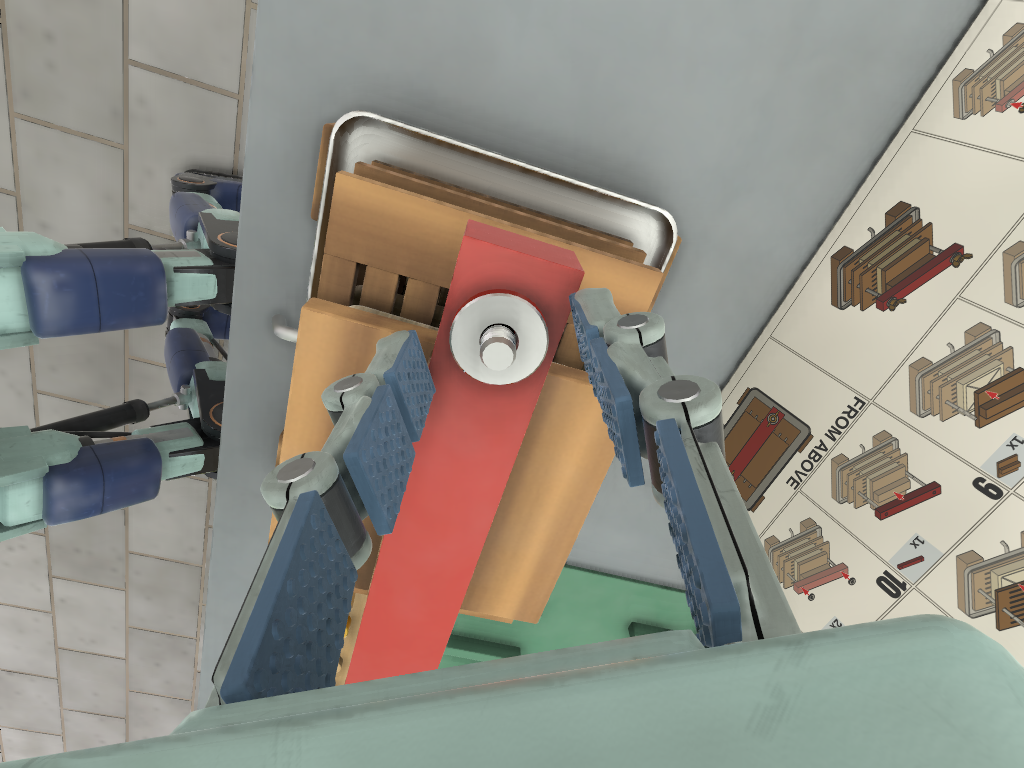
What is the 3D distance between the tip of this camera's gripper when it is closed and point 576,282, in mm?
42

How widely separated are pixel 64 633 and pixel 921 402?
2.156m

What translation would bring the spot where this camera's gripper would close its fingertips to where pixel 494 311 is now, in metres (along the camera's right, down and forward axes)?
(-0.002, -0.020, 0.013)

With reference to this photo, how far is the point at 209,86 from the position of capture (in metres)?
1.008

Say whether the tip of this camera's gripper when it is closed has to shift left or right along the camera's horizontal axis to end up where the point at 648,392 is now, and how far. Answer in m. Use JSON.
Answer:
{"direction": "right", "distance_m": 0.032}

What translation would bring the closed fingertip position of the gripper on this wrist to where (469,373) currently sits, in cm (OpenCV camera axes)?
(-1.1, 0.0, 2.3)

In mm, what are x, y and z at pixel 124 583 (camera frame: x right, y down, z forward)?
(-1083, 558, 1545)

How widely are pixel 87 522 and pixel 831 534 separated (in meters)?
1.723

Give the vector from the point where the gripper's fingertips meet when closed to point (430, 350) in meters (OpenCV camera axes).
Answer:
(-0.034, -0.011, 0.086)

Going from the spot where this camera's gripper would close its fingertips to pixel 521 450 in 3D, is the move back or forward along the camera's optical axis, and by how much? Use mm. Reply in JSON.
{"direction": "forward", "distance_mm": 112}

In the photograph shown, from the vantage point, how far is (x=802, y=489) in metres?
0.406

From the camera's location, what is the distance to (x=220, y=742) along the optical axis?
4.7cm

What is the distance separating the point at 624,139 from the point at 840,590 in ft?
1.129

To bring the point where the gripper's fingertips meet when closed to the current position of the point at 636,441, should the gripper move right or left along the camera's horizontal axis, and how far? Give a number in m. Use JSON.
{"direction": "right", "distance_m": 0.031}

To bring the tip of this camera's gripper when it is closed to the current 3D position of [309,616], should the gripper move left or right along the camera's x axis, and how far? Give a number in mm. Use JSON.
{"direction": "left", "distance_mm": 31}

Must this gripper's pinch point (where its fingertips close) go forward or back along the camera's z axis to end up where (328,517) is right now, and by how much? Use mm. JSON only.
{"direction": "back", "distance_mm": 58}

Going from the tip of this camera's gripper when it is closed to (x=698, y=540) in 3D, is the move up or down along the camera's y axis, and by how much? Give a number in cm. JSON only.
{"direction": "down", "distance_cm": 2.6}

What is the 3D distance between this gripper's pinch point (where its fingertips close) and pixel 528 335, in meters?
0.023

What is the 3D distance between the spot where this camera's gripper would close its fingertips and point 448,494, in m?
0.076

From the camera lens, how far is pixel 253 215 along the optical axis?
39.7cm
